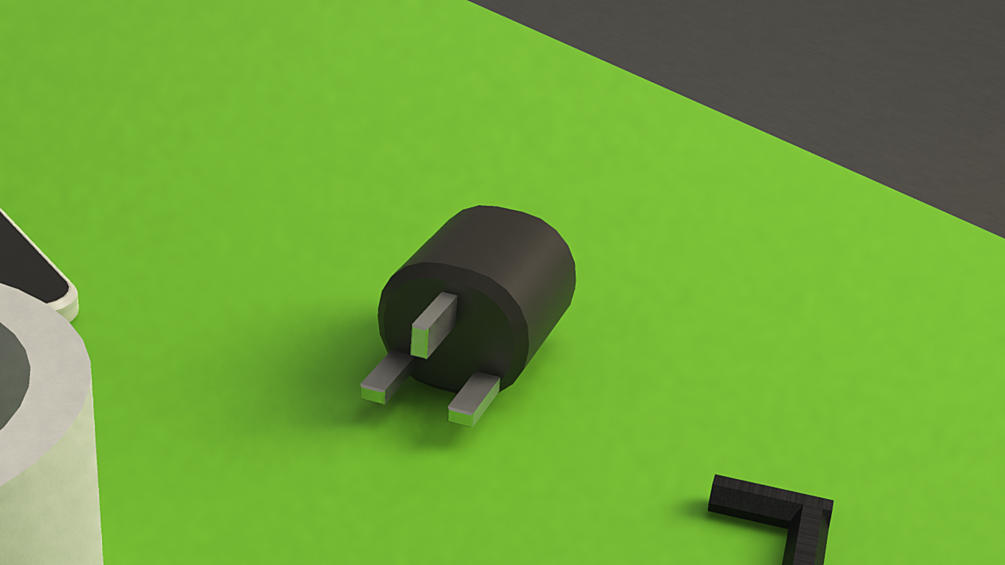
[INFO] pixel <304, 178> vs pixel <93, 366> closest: pixel <93, 366>
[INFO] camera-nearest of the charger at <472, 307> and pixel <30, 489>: pixel <30, 489>
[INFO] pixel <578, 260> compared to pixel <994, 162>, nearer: pixel <578, 260>
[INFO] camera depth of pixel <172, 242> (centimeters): 41.6
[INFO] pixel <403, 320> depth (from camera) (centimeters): 34.7
